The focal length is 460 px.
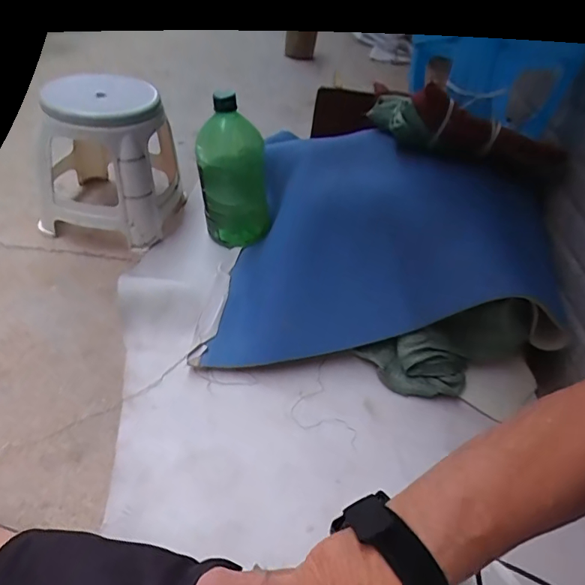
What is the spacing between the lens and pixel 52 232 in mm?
1145

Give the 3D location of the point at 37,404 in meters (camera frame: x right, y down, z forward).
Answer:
(-0.435, 0.192, 0.791)

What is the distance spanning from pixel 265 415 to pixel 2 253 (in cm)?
76.3

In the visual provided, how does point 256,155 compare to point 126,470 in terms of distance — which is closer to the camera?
point 126,470

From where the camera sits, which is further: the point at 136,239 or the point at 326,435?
the point at 136,239

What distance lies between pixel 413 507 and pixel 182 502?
0.510 meters

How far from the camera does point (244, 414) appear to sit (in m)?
0.804

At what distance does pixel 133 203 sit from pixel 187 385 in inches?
19.14

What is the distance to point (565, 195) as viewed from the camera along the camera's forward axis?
0.878m

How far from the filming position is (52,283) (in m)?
1.039

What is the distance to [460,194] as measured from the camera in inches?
32.65

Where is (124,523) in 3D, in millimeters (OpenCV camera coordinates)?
(-235, 324, 647)

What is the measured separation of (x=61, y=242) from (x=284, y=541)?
2.926ft

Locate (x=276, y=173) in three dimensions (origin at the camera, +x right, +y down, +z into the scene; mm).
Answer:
(-42, -310, 1208)

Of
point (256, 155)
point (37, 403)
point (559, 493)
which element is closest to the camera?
point (559, 493)

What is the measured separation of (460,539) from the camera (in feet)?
0.782

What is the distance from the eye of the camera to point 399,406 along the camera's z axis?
868 mm

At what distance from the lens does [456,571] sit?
9.13 inches

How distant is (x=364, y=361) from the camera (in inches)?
35.61

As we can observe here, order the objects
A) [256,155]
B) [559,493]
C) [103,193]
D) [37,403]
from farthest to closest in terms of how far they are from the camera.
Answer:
[103,193] > [256,155] > [37,403] > [559,493]

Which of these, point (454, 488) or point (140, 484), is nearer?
point (454, 488)

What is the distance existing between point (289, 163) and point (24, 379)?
780mm

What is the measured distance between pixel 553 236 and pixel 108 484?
35.67 inches
